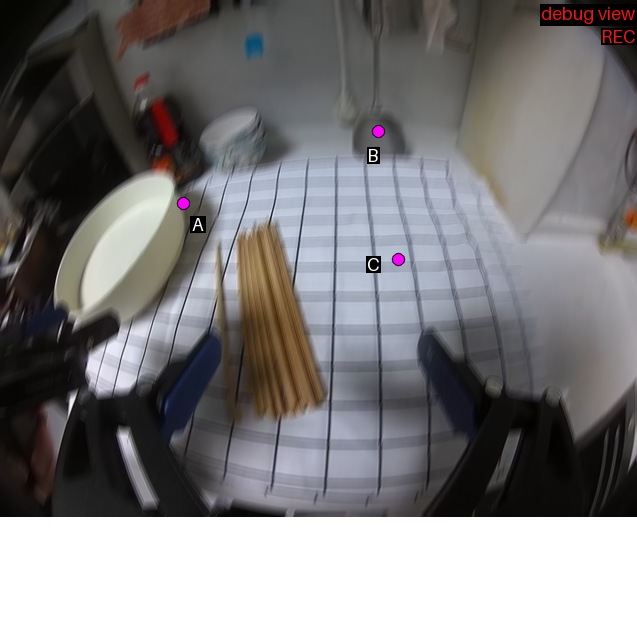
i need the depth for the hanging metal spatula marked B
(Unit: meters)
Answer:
Estimated at 0.354 metres.
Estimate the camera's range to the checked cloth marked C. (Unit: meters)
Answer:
Roughly 0.286 metres.
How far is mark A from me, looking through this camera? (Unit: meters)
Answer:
0.393 metres, roughly.
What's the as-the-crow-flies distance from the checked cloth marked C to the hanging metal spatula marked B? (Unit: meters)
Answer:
approx 0.229 metres
